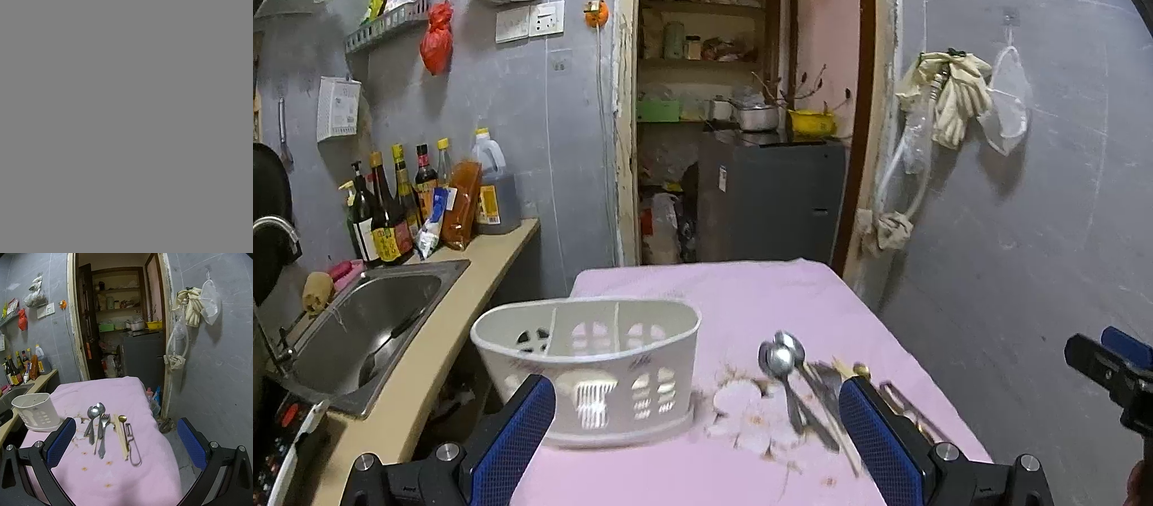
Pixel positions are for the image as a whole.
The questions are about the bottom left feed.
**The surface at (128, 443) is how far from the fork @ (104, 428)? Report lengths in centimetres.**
9.5 centimetres.

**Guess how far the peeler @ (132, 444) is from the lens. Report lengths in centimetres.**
29.2 centimetres.

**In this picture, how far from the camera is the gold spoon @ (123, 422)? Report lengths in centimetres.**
37.5 centimetres.

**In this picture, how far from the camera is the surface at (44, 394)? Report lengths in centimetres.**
33.1 centimetres.

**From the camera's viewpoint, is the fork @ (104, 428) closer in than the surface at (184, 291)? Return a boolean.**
True

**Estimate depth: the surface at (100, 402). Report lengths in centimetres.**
45.3 centimetres.

